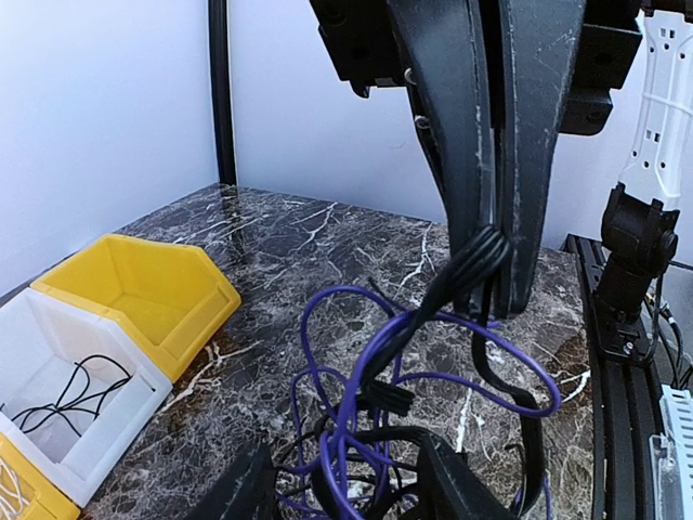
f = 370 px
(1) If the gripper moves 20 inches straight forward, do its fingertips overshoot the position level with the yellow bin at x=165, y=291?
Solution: yep
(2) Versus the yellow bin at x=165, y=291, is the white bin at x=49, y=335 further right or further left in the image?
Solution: left
